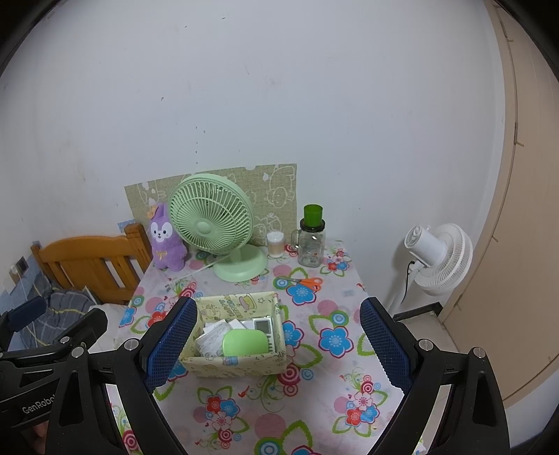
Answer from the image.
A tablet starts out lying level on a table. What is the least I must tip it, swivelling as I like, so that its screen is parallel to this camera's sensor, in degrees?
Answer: 60
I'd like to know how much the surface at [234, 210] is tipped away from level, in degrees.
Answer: 83
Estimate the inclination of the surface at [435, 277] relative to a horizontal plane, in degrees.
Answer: 63
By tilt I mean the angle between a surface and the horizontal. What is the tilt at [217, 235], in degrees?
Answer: 79
